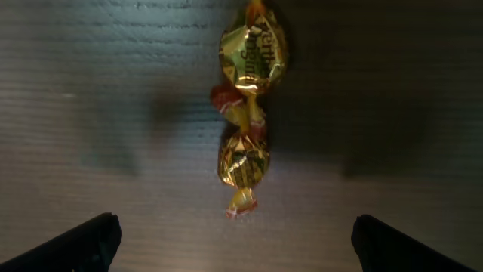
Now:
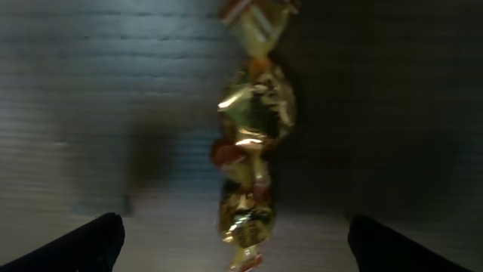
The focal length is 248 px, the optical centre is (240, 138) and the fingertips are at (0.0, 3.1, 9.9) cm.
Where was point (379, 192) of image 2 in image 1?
[367, 140]
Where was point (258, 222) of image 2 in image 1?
[253, 162]
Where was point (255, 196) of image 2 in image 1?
[251, 137]
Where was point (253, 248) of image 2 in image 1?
[249, 192]
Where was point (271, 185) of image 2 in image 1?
[266, 129]
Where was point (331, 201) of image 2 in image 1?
[322, 148]
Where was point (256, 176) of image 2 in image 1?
[252, 117]
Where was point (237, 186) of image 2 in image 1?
[235, 129]
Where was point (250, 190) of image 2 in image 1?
[247, 132]
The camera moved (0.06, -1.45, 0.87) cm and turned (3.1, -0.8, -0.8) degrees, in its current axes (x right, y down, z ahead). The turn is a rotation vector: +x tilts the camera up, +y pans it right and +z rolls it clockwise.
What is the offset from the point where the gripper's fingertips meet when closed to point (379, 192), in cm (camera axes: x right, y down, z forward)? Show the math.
Match in image 1: (367, 140)
Lens distortion: small
Corrected for the turn = (367, 140) rotated by (-3.1, 0.8, 0.8) degrees = (372, 155)
Disparity in y = 155 - 192 = -37 px
Pixels from centre = 155 - 138 = 17 px
Depth = (focal length * move down - pixels from centre * move ahead) / disparity = (248 * (-1.45) - 17 * 0.87) / (-37) = (-359.6 - 14.79) / (-37) = -374.39 / (-37) = 10.1 cm
Right of the camera = (x - centre x) * depth / focal length = (379 - 240) * 10.1 / 248 = 5.7 cm
Down from the camera = (y - centre y) * depth / focal length = (192 - 138) * 10.1 / 248 = 2.2 cm
Offset = (right, down, depth) - fingertips = (5.7, 2.2, 10.1) - (0.0, 3.1, 9.9) = (5.7, -0.9, 0.2) cm
Between the fingers? no
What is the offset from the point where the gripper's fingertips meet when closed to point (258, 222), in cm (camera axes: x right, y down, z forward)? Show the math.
Match in image 1: (253, 162)
Lens distortion: small
Corrected for the turn = (253, 162) rotated by (-3.1, 0.8, 0.8) degrees = (256, 176)
Disparity in y = 176 - 222 = -46 px
Pixels from centre = 176 - 138 = 38 px
Depth = (focal length * move down - pixels from centre * move ahead) / disparity = (248 * (-1.45) - 38 * 0.87) / (-46) = (-359.6 - 33.06) / (-46) = -392.66 / (-46) = 8.5 cm
Right of the camera = (x - centre x) * depth / focal length = (258 - 240) * 8.5 / 248 = 0.6 cm
Down from the camera = (y - centre y) * depth / focal length = (222 - 138) * 8.5 / 248 = 2.9 cm
Offset = (right, down, depth) - fingertips = (0.6, 2.9, 8.5) - (0.0, 3.1, 9.9) = (0.6, -0.2, -1.4) cm
Between the fingers? yes
